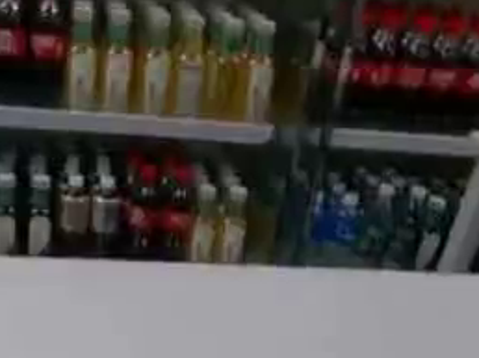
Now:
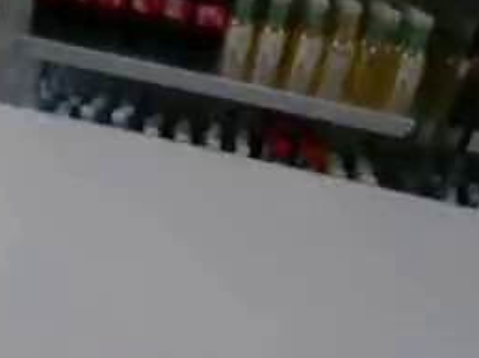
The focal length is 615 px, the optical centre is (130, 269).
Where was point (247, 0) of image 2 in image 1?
[85, 24]
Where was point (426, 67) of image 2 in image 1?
[275, 71]
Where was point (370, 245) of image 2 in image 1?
out of view
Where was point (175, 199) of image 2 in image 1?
out of view
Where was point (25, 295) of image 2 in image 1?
out of view
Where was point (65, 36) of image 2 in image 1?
out of view
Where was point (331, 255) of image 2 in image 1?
out of view
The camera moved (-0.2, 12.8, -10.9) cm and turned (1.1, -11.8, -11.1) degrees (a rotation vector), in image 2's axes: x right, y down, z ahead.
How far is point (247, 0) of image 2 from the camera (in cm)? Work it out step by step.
In image 1: (85, 24)
Lens distortion: small
With the camera's turn undone = (85, 24) rotated by (-1.1, 11.8, 11.1) degrees = (259, 42)
Shift in y = 42 − 0 = 42 px
Pixels from centre = 42 − 269 = -227 px
Depth = (focal length × move down − pixels from centre × move ahead) ÷ shift = (615 × 12.8 − (-227) × (-10.9)) ÷ 42 = (7872 − 2474.3) ÷ 42 = 5397.7 ÷ 42 = 128.5 cm
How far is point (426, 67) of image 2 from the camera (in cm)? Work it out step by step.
In image 1: (275, 71)
Lens distortion: small
With the camera's turn undone = (275, 71) rotated by (-1.1, 11.8, 11.1) degrees = (454, 115)
Shift in y = 115 − 67 = 48 px
Pixels from centre = 115 − 269 = -154 px
Depth = (focal length × move down − pixels from centre × move ahead) ÷ shift = (615 × 12.8 − (-154) × (-10.9)) ÷ 48 = (7872 − 1678.6) ÷ 48 = 6193.4 ÷ 48 = 129.0 cm
